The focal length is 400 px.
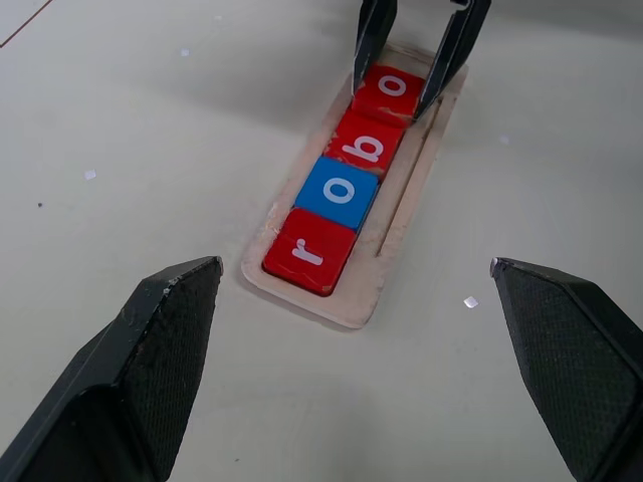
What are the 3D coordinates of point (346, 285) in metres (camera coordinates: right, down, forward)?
(0.010, 0.018, 0.165)

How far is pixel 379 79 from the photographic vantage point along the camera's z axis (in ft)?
0.672

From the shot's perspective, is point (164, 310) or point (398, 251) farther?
point (398, 251)

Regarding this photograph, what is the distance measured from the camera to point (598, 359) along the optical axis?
6.4 cm

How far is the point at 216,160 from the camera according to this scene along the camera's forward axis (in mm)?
194

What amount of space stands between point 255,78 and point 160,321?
0.183m

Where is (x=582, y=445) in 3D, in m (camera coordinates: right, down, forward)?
(0.046, 0.036, 0.068)

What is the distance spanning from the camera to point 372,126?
197mm

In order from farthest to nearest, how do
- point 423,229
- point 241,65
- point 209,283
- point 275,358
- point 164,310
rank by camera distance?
point 241,65
point 423,229
point 275,358
point 209,283
point 164,310

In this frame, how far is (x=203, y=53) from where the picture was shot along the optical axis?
0.223 meters

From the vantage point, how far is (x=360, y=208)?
177mm

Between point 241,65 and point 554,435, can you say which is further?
point 241,65

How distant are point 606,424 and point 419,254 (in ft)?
0.372

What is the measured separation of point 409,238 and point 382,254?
0.016m

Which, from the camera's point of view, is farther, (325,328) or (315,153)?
(315,153)

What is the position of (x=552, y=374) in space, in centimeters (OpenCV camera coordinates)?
(4.5, 2.6, 7.7)

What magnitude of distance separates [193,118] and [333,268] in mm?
110

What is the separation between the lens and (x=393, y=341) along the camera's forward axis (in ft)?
0.511

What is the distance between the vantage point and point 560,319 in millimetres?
74

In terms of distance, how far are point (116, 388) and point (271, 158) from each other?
0.153m

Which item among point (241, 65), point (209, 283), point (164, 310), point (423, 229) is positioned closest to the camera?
point (164, 310)

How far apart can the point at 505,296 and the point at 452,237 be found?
0.085m

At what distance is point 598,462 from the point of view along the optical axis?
0.210 ft
